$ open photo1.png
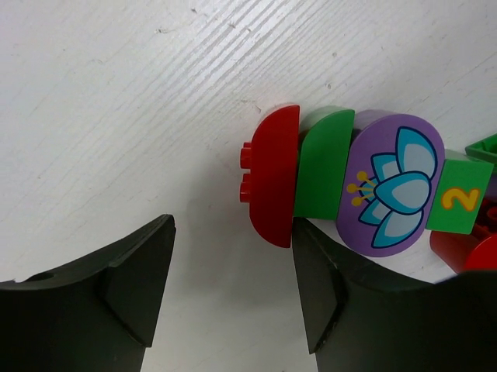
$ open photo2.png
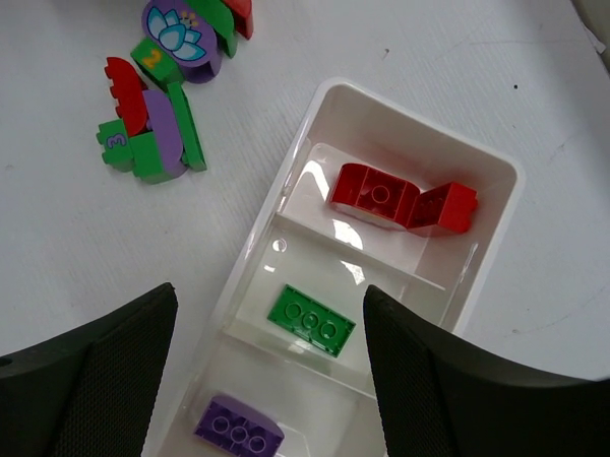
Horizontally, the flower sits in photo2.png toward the left.
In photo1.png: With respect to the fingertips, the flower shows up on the right side of the frame.
